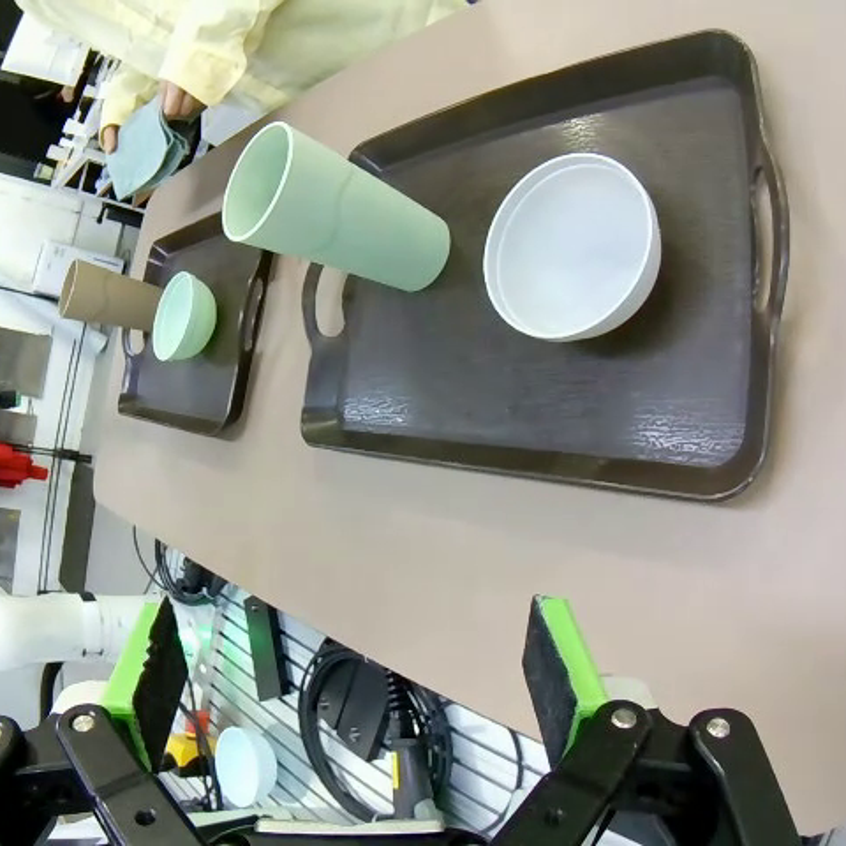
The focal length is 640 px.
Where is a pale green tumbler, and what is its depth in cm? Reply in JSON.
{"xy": [298, 201], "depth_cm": 38.6}
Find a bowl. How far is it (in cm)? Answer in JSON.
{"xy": [573, 242], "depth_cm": 38.1}
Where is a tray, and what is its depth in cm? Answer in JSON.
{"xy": [656, 406], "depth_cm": 33.6}
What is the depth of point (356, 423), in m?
0.543
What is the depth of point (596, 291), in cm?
36.7
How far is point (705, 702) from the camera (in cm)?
28.5
